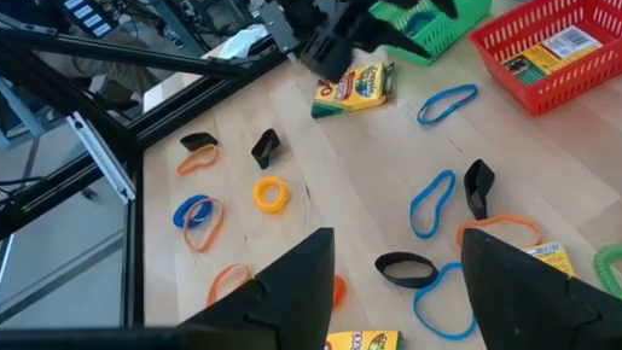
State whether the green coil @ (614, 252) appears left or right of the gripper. Right.
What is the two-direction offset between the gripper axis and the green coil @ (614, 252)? Right: 176 mm; down: 100 mm.
